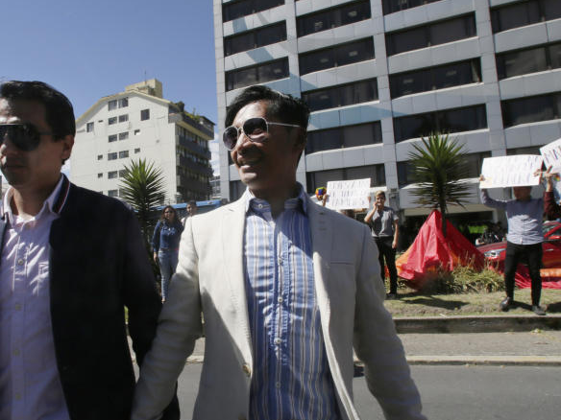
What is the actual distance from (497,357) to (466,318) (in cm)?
138

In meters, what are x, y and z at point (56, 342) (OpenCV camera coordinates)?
(-0.75, 0.44, 1.37)

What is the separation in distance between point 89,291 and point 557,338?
20.8 feet

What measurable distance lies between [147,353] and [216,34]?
3936 cm

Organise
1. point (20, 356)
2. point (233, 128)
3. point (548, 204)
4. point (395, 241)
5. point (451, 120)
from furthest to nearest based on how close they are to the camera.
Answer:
point (451, 120), point (395, 241), point (548, 204), point (233, 128), point (20, 356)

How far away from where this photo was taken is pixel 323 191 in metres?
8.38

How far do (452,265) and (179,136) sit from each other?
48.2m

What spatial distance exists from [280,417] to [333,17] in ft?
120

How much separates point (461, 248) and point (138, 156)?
49.5 metres

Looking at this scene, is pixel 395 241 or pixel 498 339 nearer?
pixel 498 339

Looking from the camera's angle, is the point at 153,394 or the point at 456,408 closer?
the point at 153,394

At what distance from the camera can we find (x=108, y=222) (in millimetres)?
1598

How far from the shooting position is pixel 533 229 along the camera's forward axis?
666 cm

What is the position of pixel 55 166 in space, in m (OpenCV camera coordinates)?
(-0.87, -0.17, 1.63)

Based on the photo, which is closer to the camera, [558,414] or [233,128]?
[233,128]

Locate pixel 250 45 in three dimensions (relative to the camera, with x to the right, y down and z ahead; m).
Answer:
(-2.64, -13.51, 36.71)

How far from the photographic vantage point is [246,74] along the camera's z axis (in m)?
36.6

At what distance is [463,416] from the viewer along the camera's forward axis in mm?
3712

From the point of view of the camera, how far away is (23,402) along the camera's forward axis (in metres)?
1.35

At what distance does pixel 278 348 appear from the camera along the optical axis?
4.74 feet

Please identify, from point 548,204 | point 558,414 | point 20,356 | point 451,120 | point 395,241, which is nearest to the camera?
point 20,356

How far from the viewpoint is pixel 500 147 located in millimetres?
29008

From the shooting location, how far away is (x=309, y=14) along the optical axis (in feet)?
115
